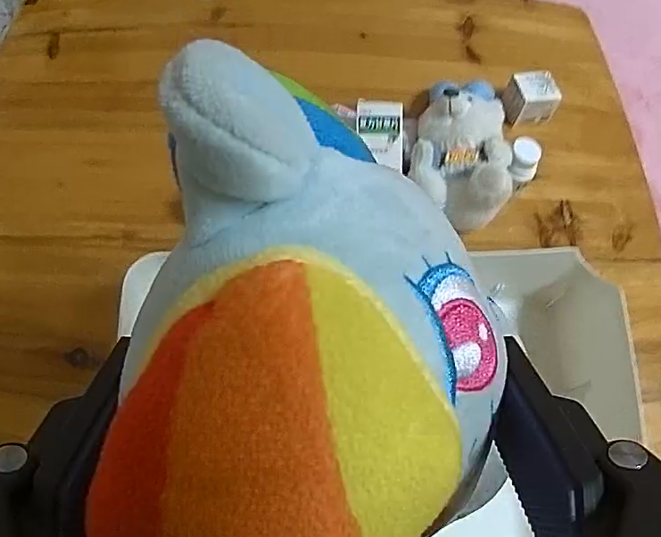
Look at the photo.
Is the camera closer to the wooden table near (95, 108) than to the blue pony plush near (301, 322)?
Answer:
no
From where this photo was taken, how far away is the spot at pixel (64, 450)? (Unit: centimeters) Roughly is fine.
Answer:
About 8 cm from the camera.
distance from camera to the spot at pixel (365, 451)? (Unit: centimeters) Roughly is fine.
Answer:
7 cm.
Judging from the image, how far is the white tray near (577, 322) from the blue pony plush near (301, 322)? (Unit: centimeters) Roughly is fine.
Answer:
The distance is about 35 cm.
For the log: distance between the spot at pixel (531, 471) and the wooden table near (95, 108)? (Unit: centimeters) Roughly is fine.
Answer:
It comes to 47 cm.
I'm trying to tell which is farther from the camera, the spot at pixel (531, 471) or the white tray near (577, 322).
Answer:
The more distant is the white tray near (577, 322).
depth of the spot at pixel (339, 177)
(Unit: centimeters) Roughly is fine.
Answer:
It's 9 cm away.
So how much further back is the spot at pixel (103, 216) than the spot at pixel (166, 353), then? (Unit: centimeters) Roughly is fine.
Answer:
Around 33 cm deeper.
